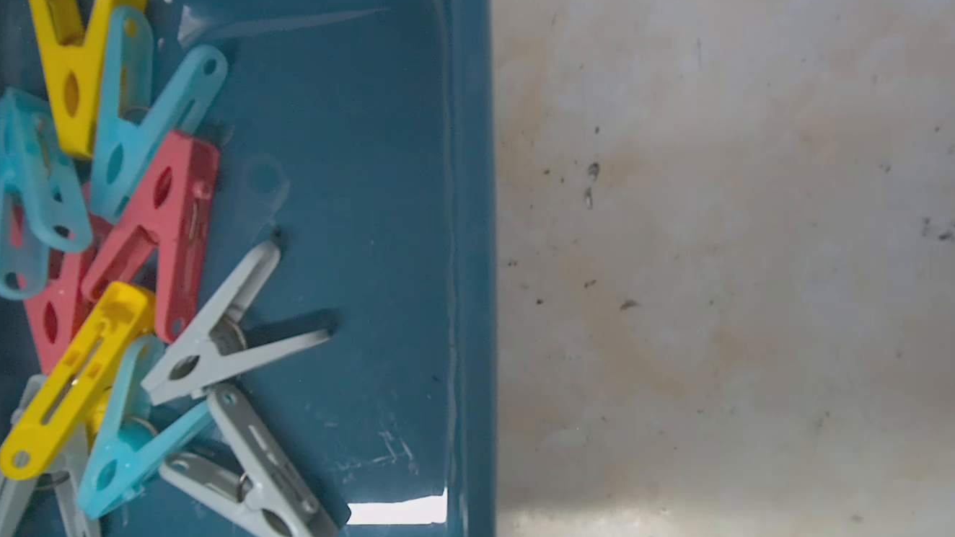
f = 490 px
Looking at the yellow pin at pixel (63, 403), how wide is it? No need to be exact.
Approximately 16 millimetres
Figure out the length of the yellow pin at pixel (63, 403). No need to be exact.
Approximately 65 millimetres
